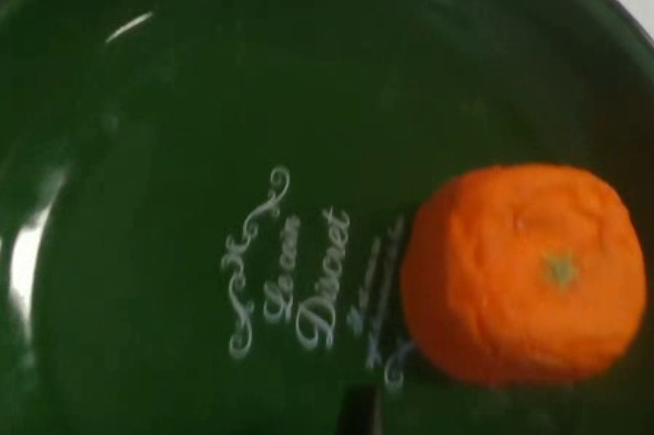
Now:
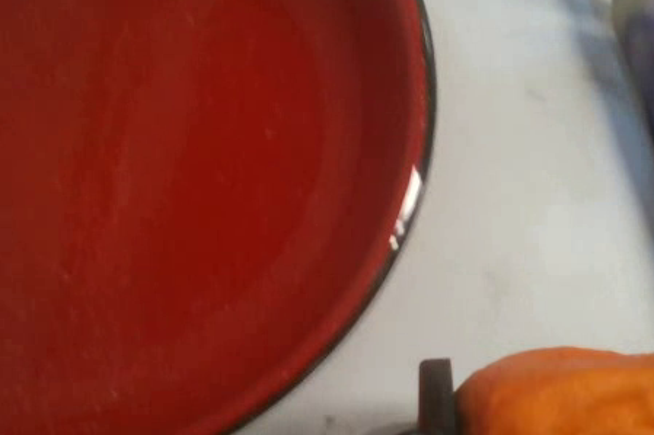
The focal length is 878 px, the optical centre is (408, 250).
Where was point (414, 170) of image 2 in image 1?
out of view
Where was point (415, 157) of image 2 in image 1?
out of view
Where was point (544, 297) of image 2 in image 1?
out of view
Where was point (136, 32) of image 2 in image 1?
out of view
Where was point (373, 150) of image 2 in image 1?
out of view
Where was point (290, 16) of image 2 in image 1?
out of view
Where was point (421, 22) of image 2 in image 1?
out of view
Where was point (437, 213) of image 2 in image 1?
out of view
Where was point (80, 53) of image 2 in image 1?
out of view
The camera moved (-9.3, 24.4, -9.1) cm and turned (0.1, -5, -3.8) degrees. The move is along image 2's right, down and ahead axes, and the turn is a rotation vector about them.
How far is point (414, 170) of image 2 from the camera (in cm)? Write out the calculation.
In image 1: out of view, so can't triangulate
Depth by eye ≈ 27.0 cm
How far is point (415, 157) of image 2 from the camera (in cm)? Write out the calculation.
In image 1: out of view, so can't triangulate
Depth by eye ≈ 27.0 cm
